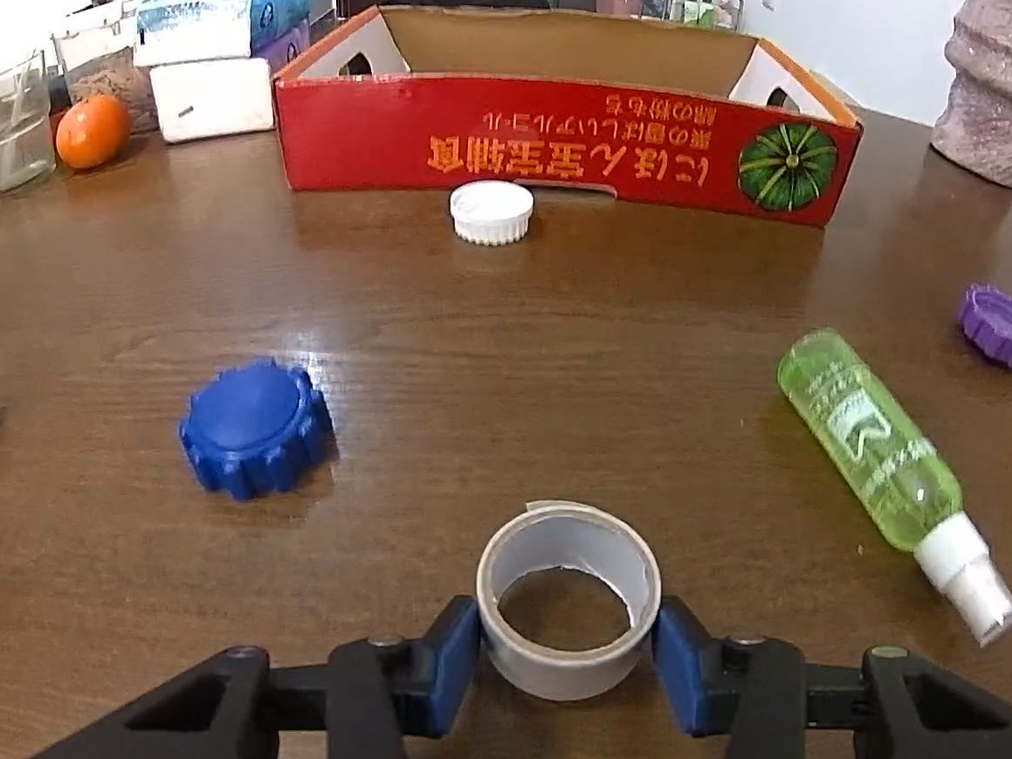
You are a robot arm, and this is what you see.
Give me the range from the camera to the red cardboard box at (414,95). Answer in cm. 29.5 centimeters
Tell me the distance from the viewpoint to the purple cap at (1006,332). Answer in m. 0.278 meters
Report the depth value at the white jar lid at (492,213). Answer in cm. 30.0 centimeters
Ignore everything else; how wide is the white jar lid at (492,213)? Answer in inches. 1.5 inches
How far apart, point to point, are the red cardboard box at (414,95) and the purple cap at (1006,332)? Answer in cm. 32.9 centimeters
